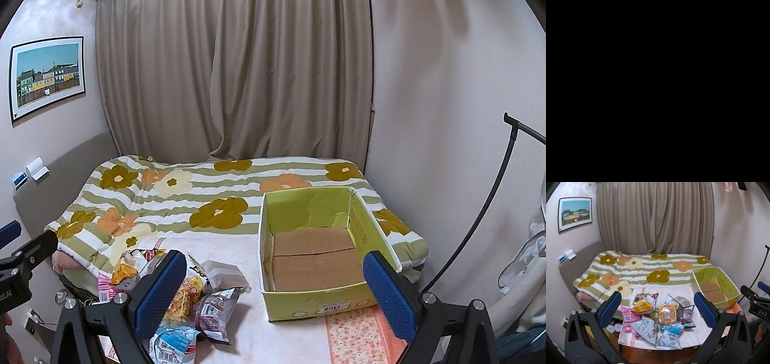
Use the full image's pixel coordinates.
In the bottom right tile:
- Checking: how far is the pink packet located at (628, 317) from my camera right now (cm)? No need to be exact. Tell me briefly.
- Somewhere near 33 cm.
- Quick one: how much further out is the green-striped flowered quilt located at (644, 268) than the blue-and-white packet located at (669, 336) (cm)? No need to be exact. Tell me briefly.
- Estimated 91 cm.
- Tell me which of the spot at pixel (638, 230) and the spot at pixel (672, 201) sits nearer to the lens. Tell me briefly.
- The spot at pixel (672, 201) is in front.
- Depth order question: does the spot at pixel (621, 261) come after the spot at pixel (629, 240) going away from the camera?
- no
